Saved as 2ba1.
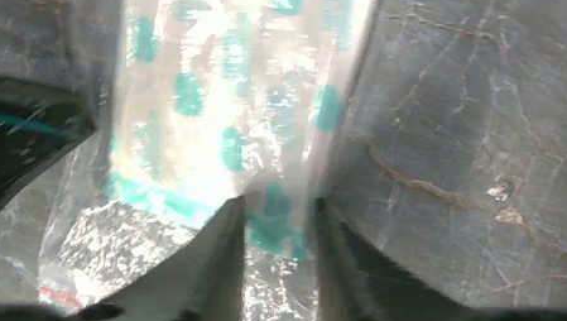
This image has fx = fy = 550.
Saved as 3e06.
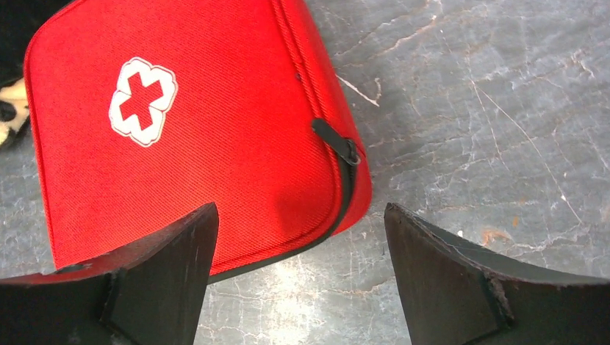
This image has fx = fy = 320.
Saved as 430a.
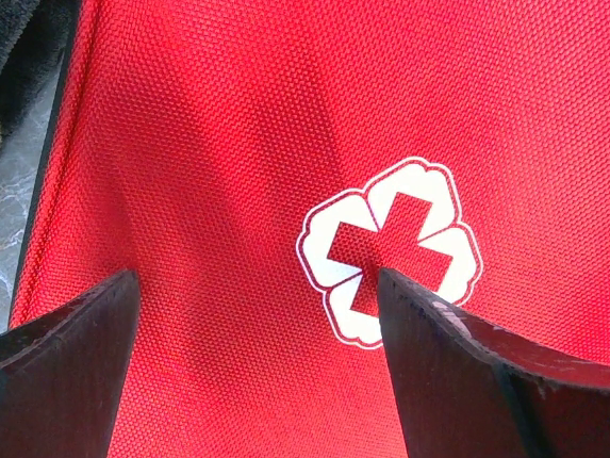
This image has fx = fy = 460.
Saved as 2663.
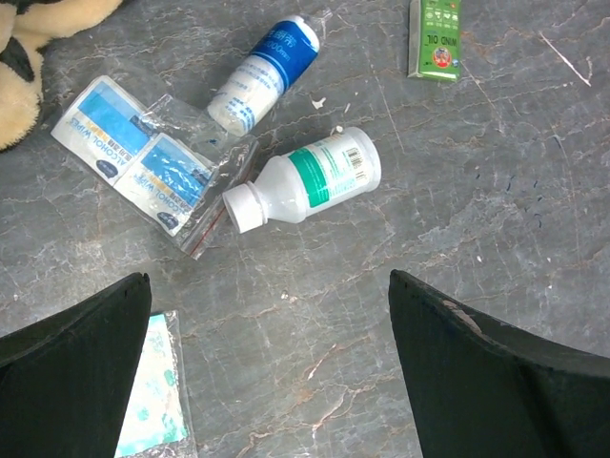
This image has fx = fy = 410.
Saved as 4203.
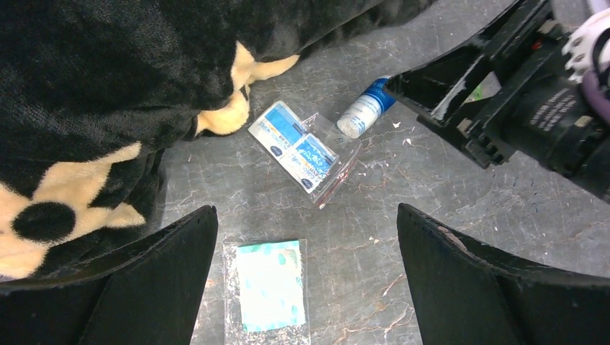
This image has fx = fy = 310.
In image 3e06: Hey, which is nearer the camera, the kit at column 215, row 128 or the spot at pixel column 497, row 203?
I'd say the kit at column 215, row 128.
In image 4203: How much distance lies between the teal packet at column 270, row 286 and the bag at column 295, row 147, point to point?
About 15.1 centimetres apart.
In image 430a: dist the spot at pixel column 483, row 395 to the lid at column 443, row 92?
They're about 10.1 centimetres apart.
